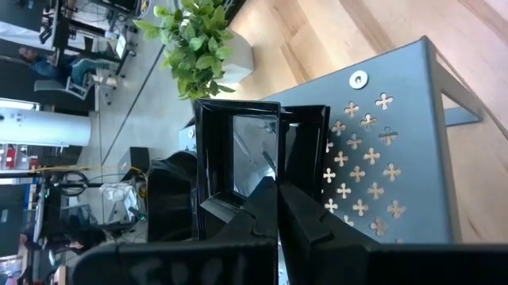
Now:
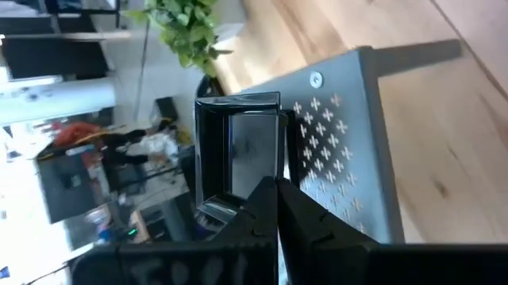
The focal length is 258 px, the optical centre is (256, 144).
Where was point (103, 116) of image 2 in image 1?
[68, 154]
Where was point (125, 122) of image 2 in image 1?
[90, 165]
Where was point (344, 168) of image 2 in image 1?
[383, 192]
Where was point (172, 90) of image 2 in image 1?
[151, 142]
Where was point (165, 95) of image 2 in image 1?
[142, 145]
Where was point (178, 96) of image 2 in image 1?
[155, 148]
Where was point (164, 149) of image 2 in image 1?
[123, 200]
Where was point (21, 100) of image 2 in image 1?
out of view
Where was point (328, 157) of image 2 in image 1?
[360, 179]
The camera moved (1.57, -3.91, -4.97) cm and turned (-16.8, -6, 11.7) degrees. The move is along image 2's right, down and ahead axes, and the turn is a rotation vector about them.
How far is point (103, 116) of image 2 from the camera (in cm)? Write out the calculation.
In image 1: (68, 154)
Lens distortion: small
Corrected for the turn = (68, 154) rotated by (16.8, 6, -11.7) degrees = (103, 113)
Shift in y = 113 − 116 = -3 px, too small to triangulate
Depth ≈ 483.2 cm
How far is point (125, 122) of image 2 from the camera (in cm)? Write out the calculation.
In image 1: (90, 165)
Lens distortion: small
Corrected for the turn = (90, 165) rotated by (16.8, 6, -11.7) degrees = (125, 119)
Shift in y = 119 − 122 = -3 px, too small to triangulate
Depth ≈ 497.7 cm
